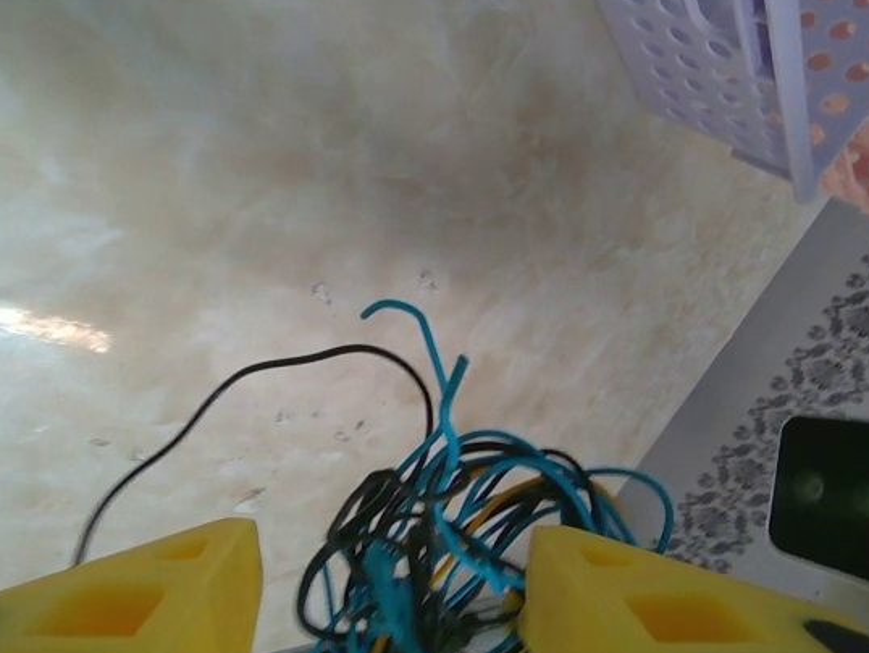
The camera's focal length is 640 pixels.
how much to nudge the hand left or right for the lilac basket at pixel (768, 39)
Answer in a sentence.
=> The lateral shift required before the jaws line up with the lilac basket at pixel (768, 39) is 10.3cm to the right.
How far forward, along the gripper's axis, is the lilac basket at pixel (768, 39) from the tips of the jaws? Answer in a sentence.
=> The along-axis distance from the fingertips to the lilac basket at pixel (768, 39) works out to 12.1cm.
